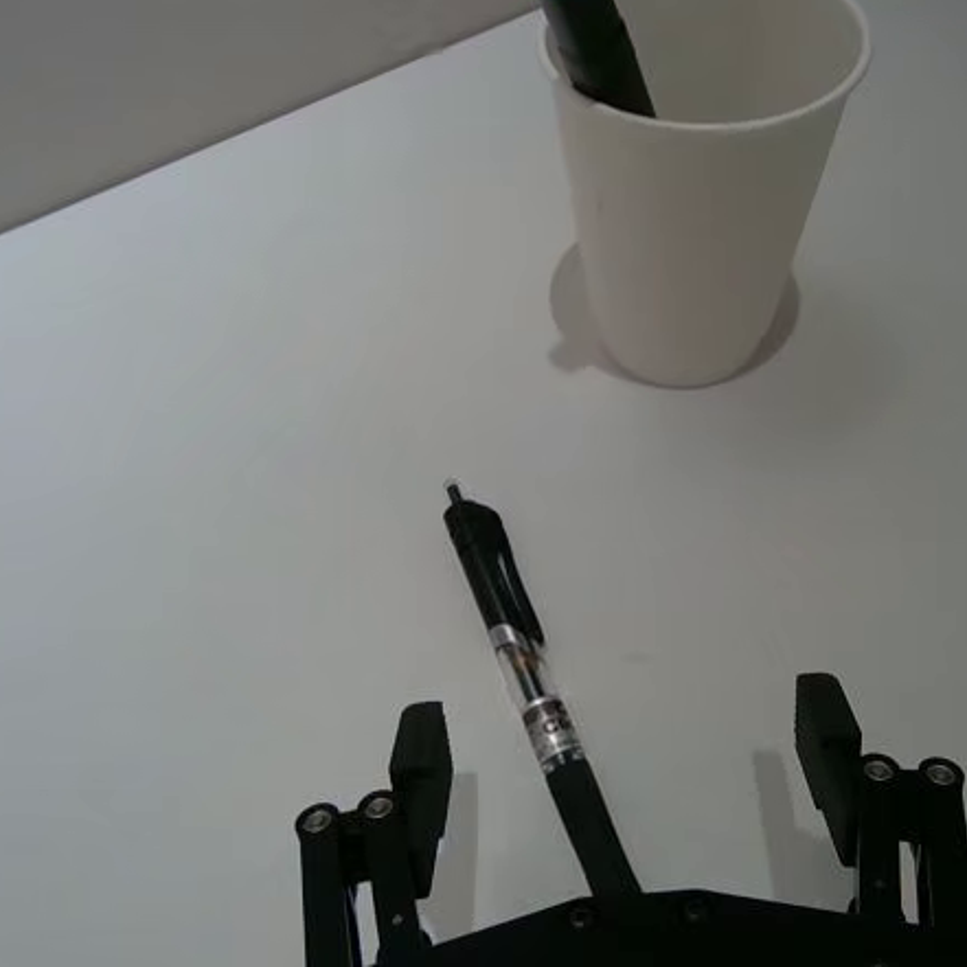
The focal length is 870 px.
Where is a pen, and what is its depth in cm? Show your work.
Pixel: (590, 36)
Endpoints: (554, 31), (615, 8)
Size in pixels = sqrt((615 - 554)^2 + (31 - 8)^2) = 65 px
Actual size: about 1.5 cm
Distance from the camera = focal length * actual size / size in pixels = 870 * 1.5 / 65 = 20.1 cm
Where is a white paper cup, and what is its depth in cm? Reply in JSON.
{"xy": [694, 198], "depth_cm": 22.6}
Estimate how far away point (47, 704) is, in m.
0.241
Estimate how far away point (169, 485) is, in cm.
28.3
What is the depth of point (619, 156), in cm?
22.1
